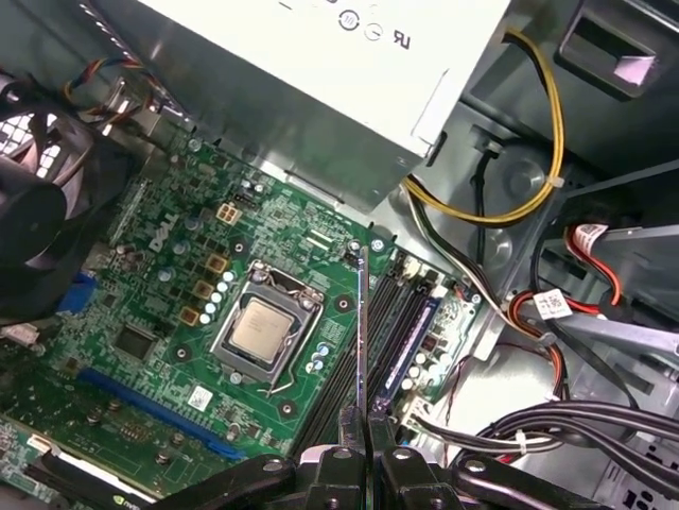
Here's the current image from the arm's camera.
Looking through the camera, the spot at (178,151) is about 27 centimeters away.
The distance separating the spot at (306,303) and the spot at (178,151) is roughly 13 centimeters.
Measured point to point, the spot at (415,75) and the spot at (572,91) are 13 centimeters apart.
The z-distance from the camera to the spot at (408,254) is 27 centimeters.
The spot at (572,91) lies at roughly 21 centimeters from the camera.
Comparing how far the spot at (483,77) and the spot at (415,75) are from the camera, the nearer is the spot at (415,75).
